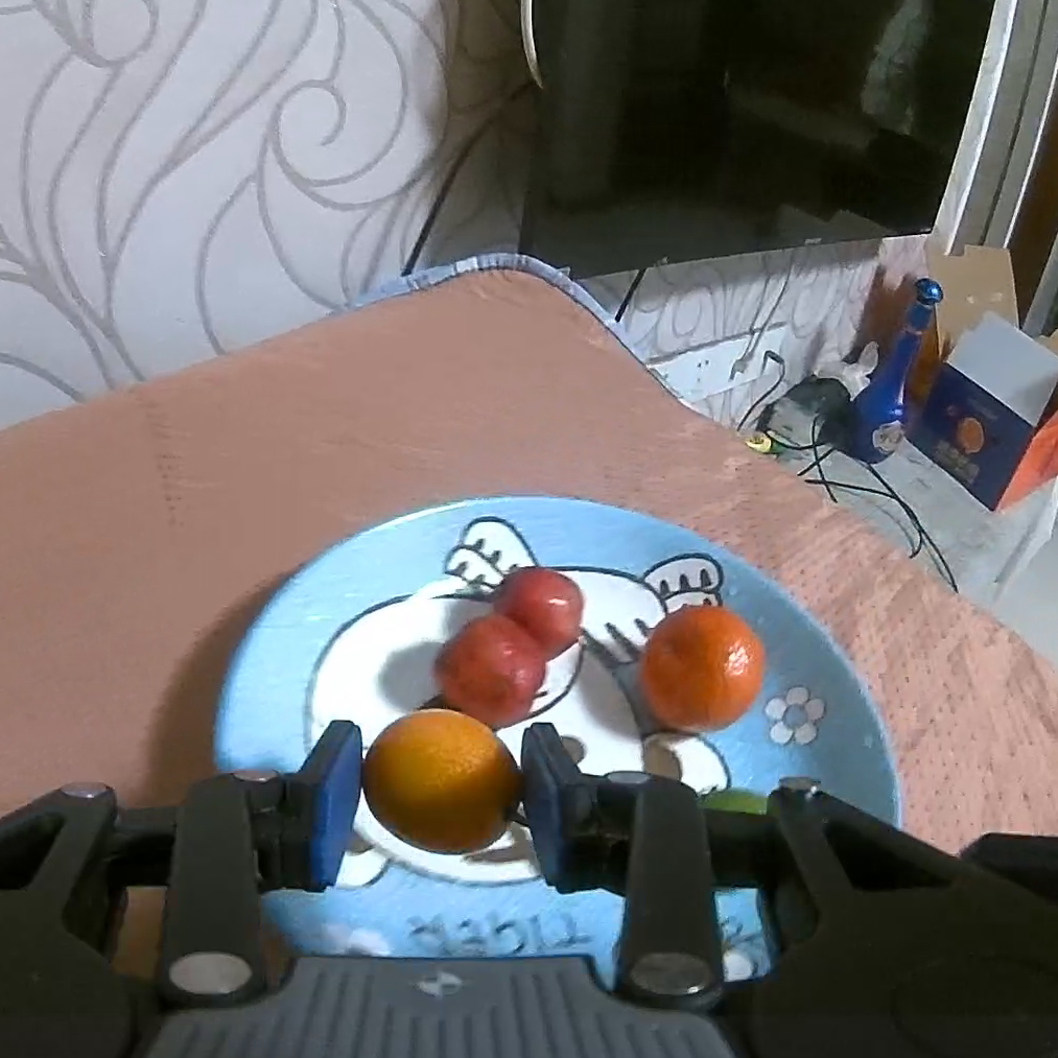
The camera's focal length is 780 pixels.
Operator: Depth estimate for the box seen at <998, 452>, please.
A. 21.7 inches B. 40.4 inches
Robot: B.
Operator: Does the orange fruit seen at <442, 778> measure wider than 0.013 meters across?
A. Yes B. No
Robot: A.
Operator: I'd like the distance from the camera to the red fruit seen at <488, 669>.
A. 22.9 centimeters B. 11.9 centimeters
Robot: A.
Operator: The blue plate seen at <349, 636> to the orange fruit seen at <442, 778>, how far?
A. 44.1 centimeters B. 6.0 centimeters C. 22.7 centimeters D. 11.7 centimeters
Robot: D.
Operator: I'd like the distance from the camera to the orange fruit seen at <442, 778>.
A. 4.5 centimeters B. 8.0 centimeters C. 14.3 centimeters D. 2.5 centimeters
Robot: C.
